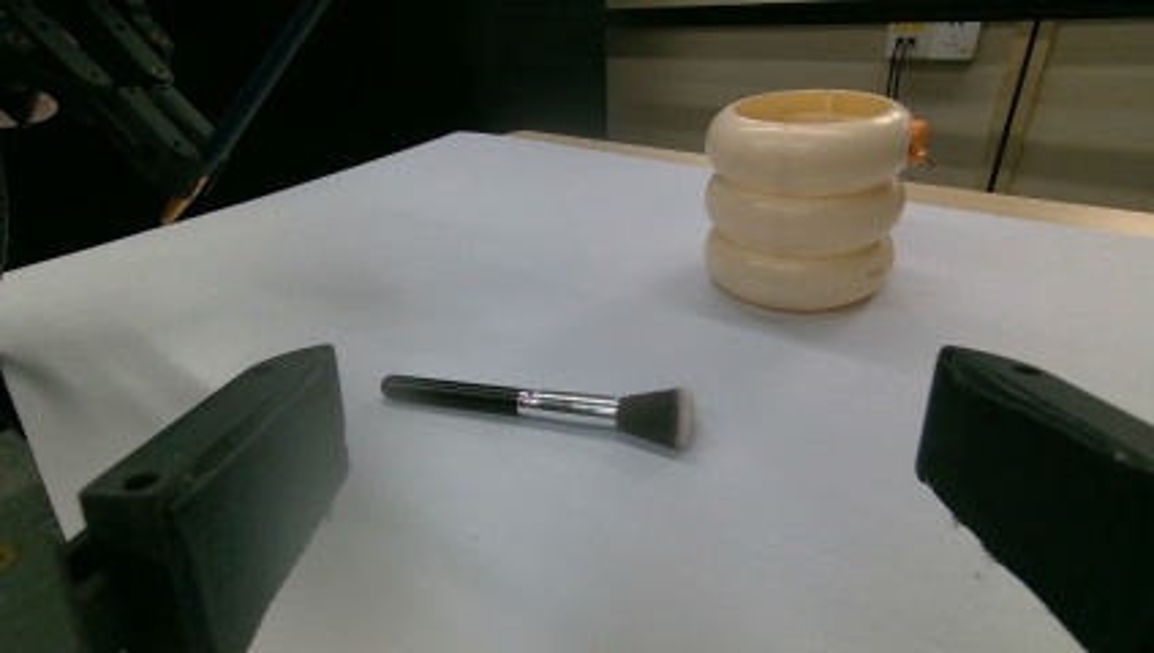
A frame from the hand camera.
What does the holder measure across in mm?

approx. 98 mm

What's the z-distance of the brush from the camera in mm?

approx. 259 mm

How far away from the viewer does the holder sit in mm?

approx. 283 mm

